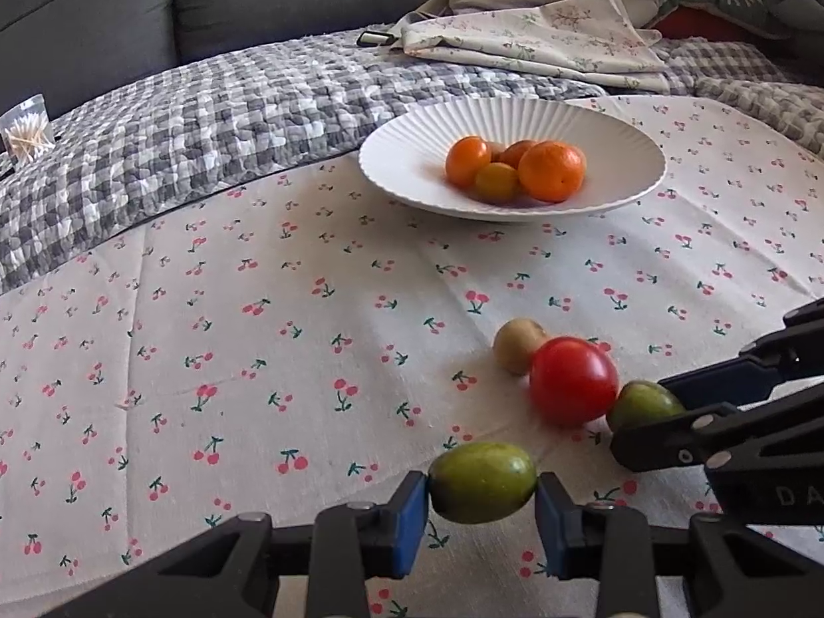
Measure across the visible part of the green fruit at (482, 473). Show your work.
Physical size ≈ 2.4 cm
Edges: (479, 443), (487, 523)
Size in pixels = √((487 - 479)² + (523 - 443)²) = 80 px
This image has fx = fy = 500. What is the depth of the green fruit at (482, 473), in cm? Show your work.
Depth = focal length · physical size / size in pixels = 500 · 2.4 / 80 = 15.0 cm
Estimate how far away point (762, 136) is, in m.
0.41
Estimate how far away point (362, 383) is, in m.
0.23
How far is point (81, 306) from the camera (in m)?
0.28
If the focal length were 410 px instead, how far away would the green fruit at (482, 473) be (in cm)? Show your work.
Depth = focal length · physical size / size in pixels = 410 · 2.4 / 80 = 12.3 cm
